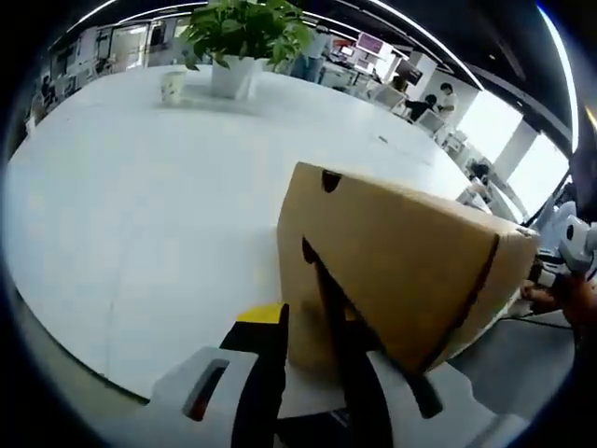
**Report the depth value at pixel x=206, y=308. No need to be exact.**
146 millimeters.

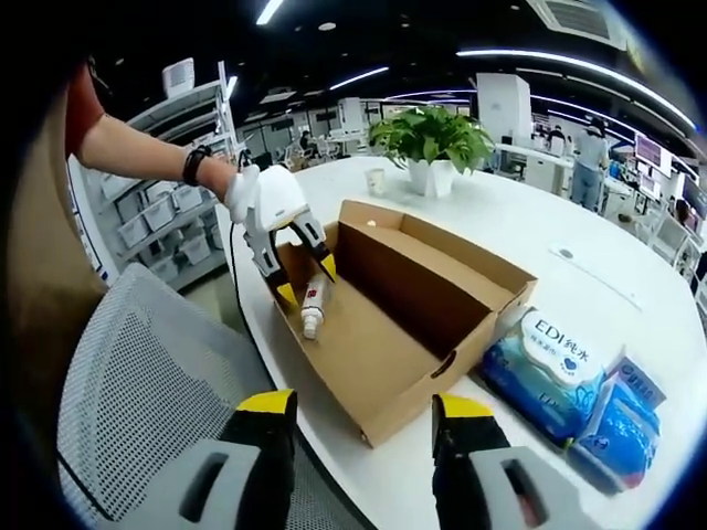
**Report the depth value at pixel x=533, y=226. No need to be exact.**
492 millimeters.

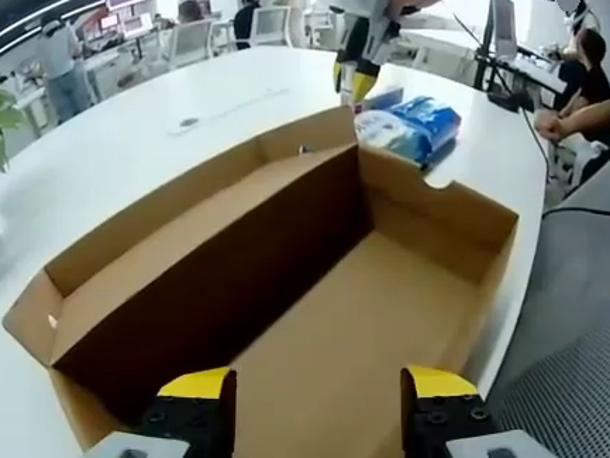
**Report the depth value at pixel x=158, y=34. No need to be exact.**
2497 millimeters.

